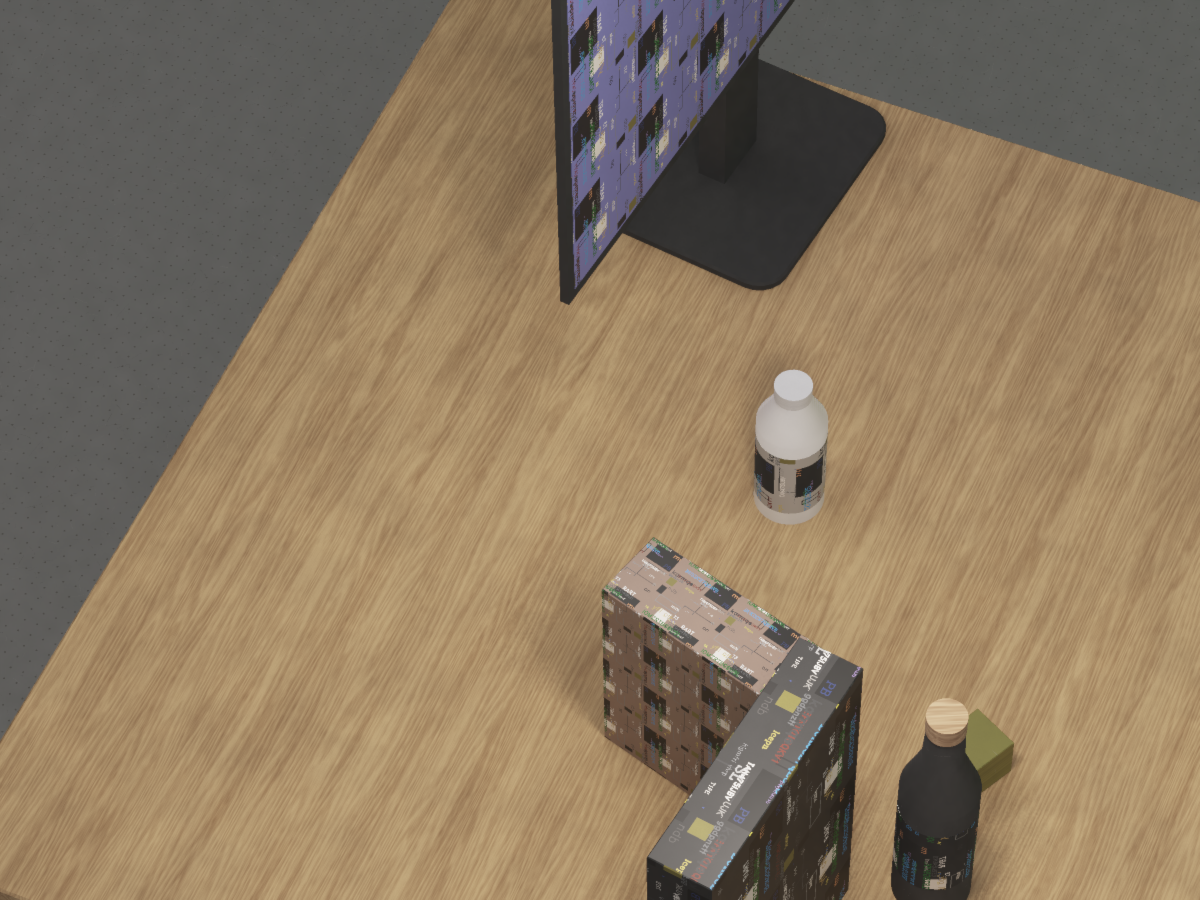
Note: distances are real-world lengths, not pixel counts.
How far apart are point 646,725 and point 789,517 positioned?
257 millimetres

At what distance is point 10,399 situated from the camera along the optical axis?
4671 millimetres

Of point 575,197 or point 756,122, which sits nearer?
point 575,197

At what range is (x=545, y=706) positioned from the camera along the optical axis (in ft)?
10.937

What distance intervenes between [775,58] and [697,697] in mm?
1893

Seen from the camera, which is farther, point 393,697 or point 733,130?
point 733,130

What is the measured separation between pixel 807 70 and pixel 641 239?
137.6 centimetres

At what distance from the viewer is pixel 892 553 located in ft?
11.201

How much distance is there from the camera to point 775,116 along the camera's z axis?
3.669 meters

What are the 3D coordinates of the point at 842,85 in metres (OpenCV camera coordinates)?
(0.276, -0.415, 4.921)

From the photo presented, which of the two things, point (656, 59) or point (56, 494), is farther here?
point (56, 494)

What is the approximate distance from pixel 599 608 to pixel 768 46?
5.537 feet

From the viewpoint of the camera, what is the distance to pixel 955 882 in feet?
10.451

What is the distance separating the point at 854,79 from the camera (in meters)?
4.926

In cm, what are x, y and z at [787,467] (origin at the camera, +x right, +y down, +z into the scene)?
(14.6, 1.4, 337.0)

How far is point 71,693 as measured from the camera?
334.5 cm

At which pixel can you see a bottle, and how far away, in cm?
[937,812], 310.4 cm

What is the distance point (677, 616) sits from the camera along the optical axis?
10.297ft
